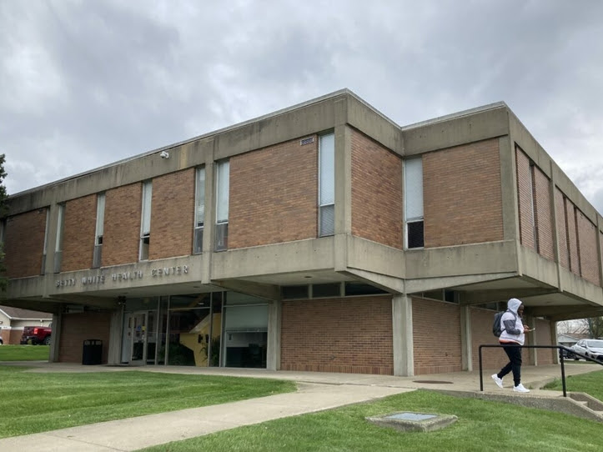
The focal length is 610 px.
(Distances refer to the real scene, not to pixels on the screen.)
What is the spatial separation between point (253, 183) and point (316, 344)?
17.5 ft

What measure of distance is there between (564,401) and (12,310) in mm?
74789

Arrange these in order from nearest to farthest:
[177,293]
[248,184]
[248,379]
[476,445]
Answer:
[476,445], [248,379], [248,184], [177,293]

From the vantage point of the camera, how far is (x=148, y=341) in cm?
2427

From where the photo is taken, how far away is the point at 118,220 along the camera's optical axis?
2302 cm

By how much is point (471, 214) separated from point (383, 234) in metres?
2.60

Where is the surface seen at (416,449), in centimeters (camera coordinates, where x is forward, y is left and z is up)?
(681, -128, -248)

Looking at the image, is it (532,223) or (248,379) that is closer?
(248,379)

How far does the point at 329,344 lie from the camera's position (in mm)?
18822

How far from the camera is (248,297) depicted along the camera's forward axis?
20907 millimetres

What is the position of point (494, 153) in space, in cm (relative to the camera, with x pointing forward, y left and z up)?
(1756, -553, 207)

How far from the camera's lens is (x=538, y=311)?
28.9m

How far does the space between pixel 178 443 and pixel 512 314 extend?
24.2 ft

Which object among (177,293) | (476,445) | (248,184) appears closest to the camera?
(476,445)

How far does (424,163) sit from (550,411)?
997cm

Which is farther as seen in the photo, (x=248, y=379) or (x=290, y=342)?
(x=290, y=342)

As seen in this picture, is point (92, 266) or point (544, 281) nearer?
point (544, 281)

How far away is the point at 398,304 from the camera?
698 inches

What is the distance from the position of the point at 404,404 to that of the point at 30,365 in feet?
60.3

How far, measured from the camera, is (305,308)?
64.2 feet

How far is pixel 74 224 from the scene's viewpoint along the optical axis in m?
24.8

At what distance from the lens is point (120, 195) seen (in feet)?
76.1

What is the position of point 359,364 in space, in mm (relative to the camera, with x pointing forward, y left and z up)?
(18001, -1716, -4056)
